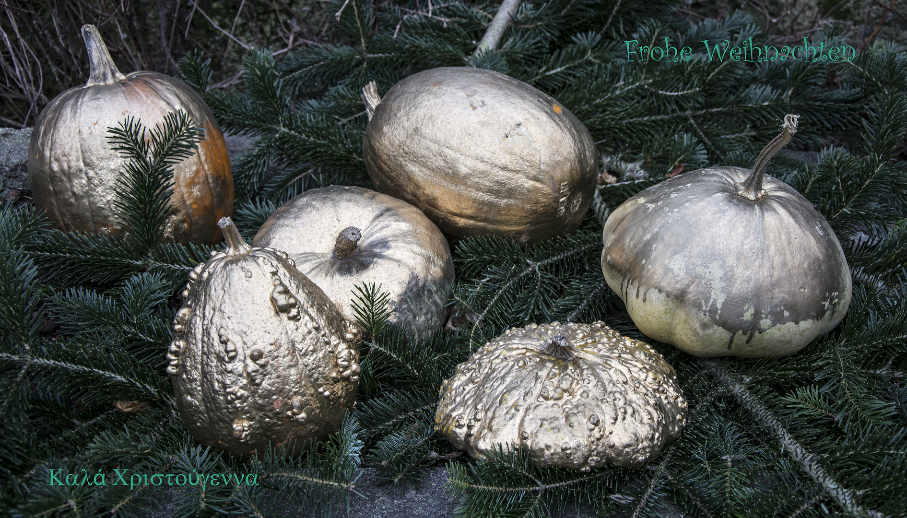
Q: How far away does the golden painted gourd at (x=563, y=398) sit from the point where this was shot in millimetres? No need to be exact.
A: 518
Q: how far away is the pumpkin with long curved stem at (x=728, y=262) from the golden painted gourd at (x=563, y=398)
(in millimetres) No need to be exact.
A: 165
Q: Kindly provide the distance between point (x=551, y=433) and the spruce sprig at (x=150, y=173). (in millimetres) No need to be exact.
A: 362
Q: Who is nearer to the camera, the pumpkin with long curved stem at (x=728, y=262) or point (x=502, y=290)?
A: pumpkin with long curved stem at (x=728, y=262)
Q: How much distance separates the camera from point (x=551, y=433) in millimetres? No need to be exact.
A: 505
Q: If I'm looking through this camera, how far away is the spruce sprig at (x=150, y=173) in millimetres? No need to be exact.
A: 589
